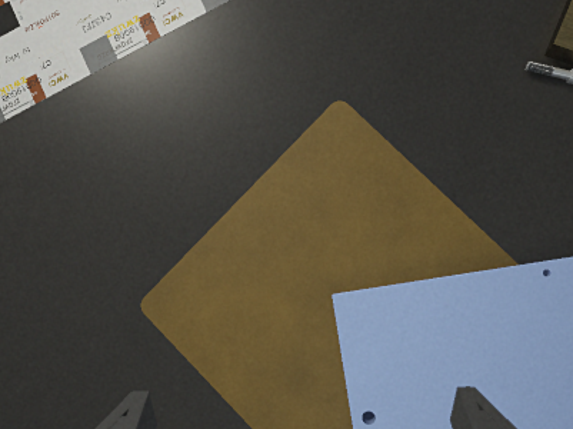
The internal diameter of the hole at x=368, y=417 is 0.012m.
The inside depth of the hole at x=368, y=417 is 0.016m.
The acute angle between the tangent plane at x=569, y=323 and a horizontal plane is 0°.
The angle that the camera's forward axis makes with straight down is 12°.
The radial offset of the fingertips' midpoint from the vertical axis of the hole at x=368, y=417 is 0.087m.
